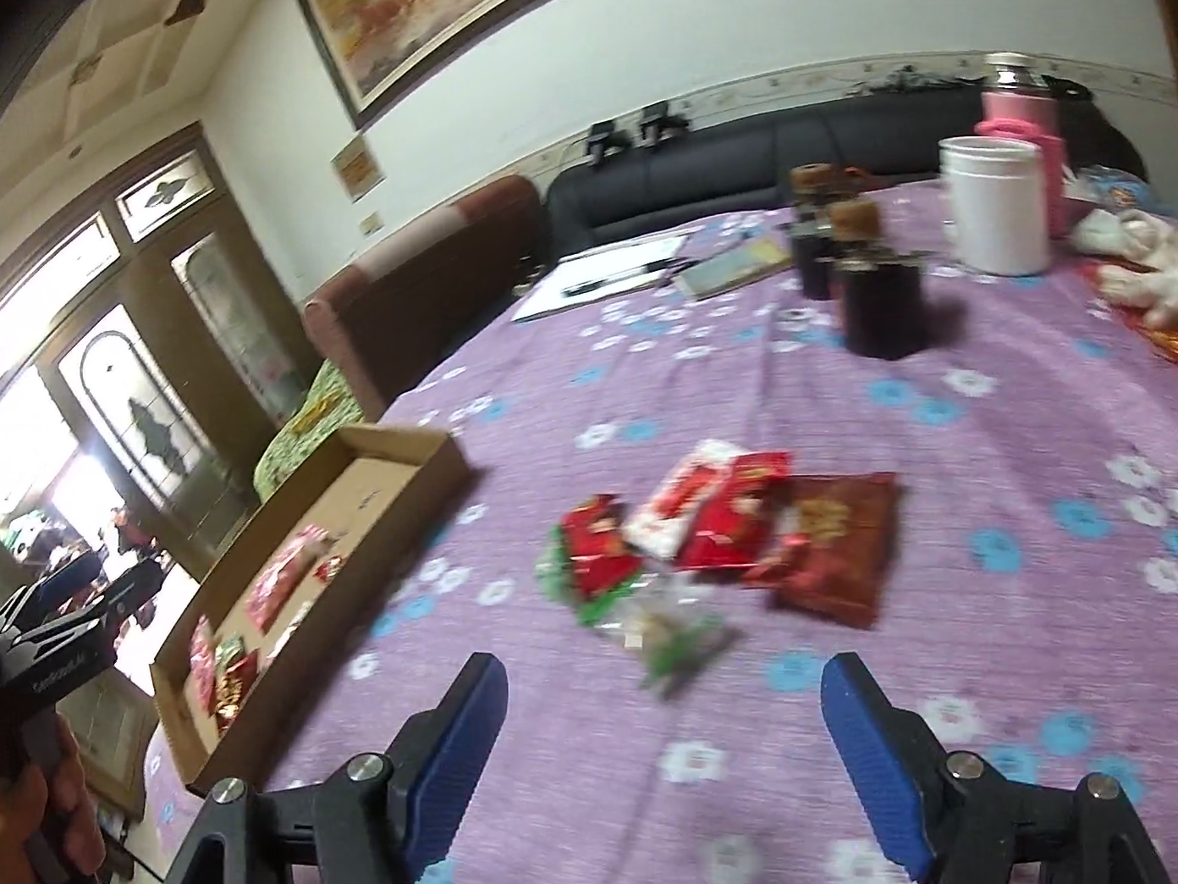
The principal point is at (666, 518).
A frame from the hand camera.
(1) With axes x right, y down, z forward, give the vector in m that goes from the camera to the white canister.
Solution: (0.238, -0.247, 0.257)
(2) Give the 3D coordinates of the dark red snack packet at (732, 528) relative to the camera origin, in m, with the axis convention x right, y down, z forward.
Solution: (0.027, 0.003, 0.211)
